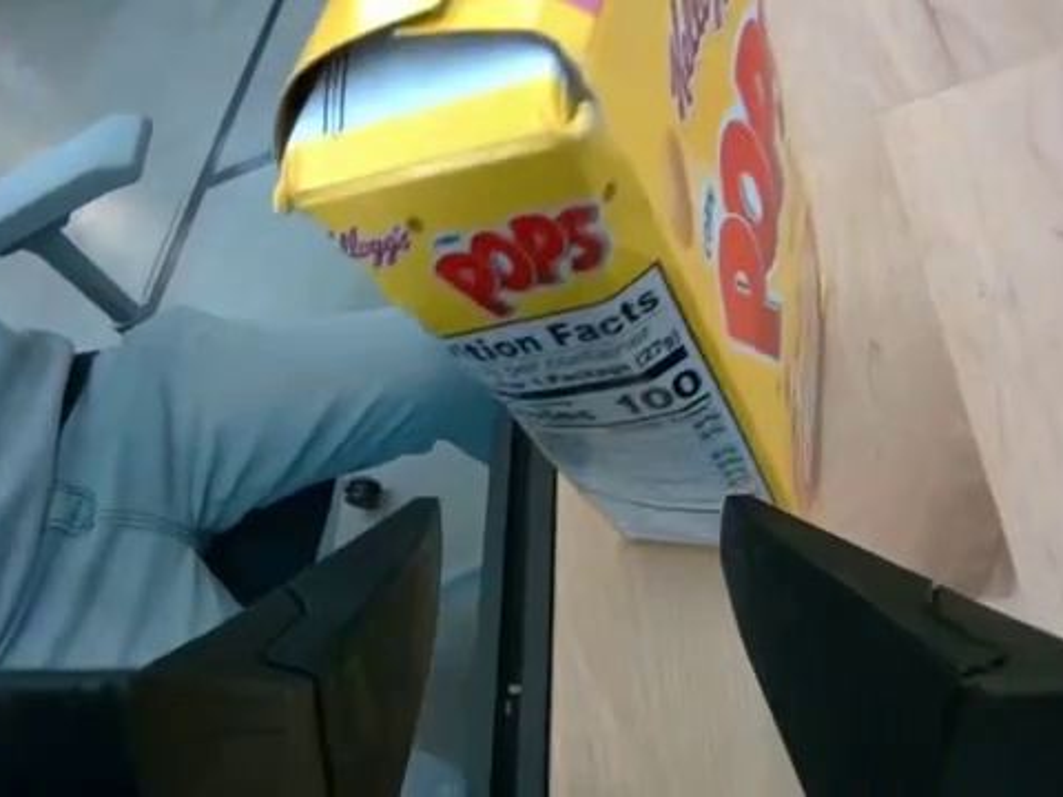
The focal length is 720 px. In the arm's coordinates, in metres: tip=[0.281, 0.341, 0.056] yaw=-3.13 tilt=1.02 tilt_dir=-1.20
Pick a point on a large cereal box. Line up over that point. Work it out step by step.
Large cereal box: at (534, 151)
Spot straight below the gripper: (694, 617)
Error right in the image ≈ 0.025 m (measured parallel to the ground, though from here the point appears left of the landing spot)
Error up in the image ≈ 0.008 m
Image right, in the arm's axes = (cos(yaw), sin(yaw)) = (cos(-3.13), sin(-3.13)) = (-1.000, -0.012)
Image up, in the arm's axes = (-sin(yaw), cos(yaw)) = (0.012, -1.000)
Move = error right × image right + error up × image up = 0.025 × (-1.000, -0.012) + 0.008 × (0.012, -1.000) = (-0.025, -0.008) m
Target = tip + move = (0.281, 0.341) + (-0.025, -0.008) = (0.256, 0.333) m
Length of the move = √((-0.025)² + (-0.008)²) = 0.026 m
Lined up before the move (within 0.02 m)? 0.026 ≥ 0.02, so no
